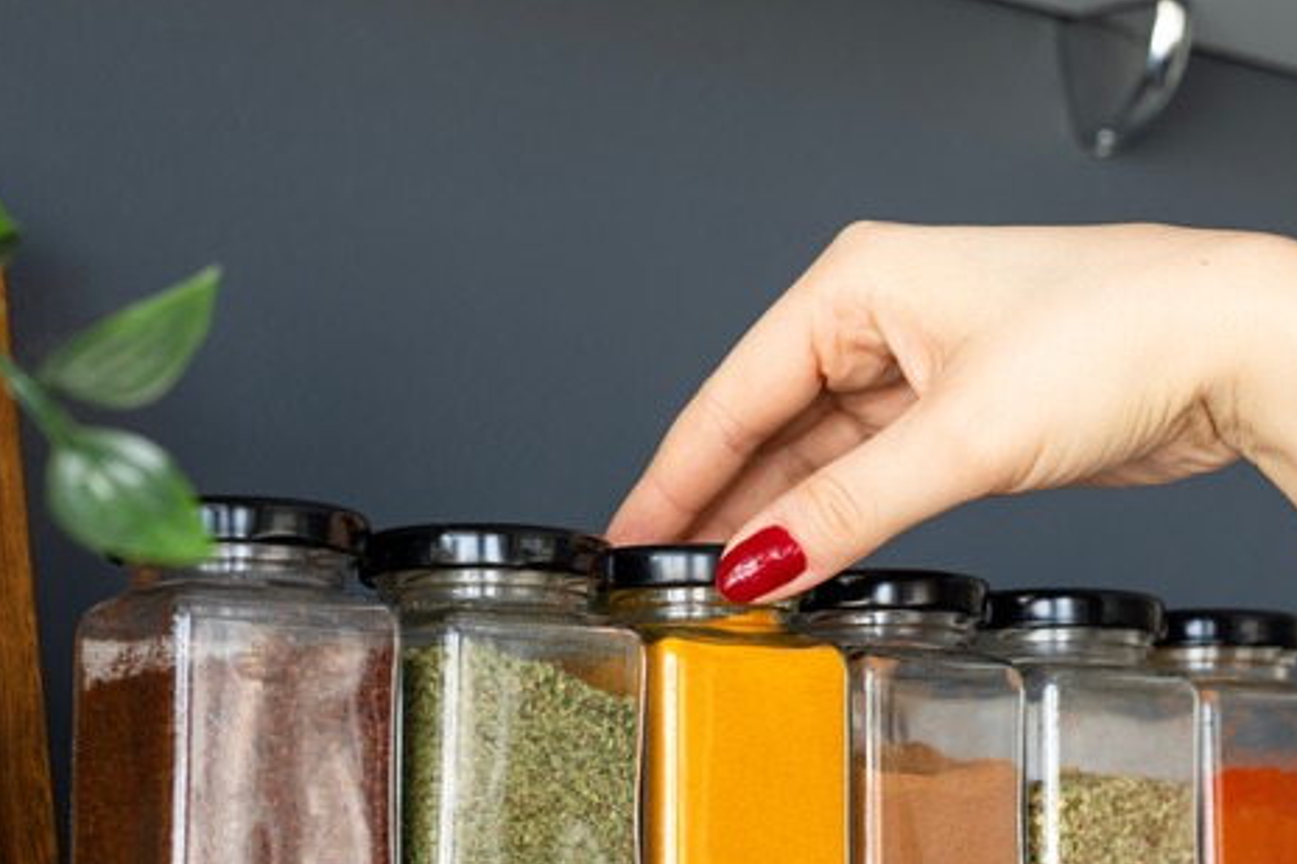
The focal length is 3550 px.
Query: Is the black screw lid at x=482, y=549 nearer to the camera than the point at x=526, y=390, or the other way round?
A) the black screw lid at x=482, y=549 B) the point at x=526, y=390
Result: A
Query: Is it more than 0.4 m from the camera to the glass spice jar at x=236, y=778?
A) No B) Yes
Result: B
Query: Give an estimate of the distance between the black screw lid at x=482, y=549 and the glass spice jar at x=236, y=778.
A) 0.025 m B) 0.015 m C) 0.042 m D) 0.072 m
Result: D
Query: Which is closer to where the photo was taken from, the point at x=722, y=789 or the point at x=490, y=367?
A) the point at x=490, y=367 B) the point at x=722, y=789
Result: B
Query: Estimate depth: the point at x=219, y=826.
A) 0.655 m B) 1.140 m
Result: A
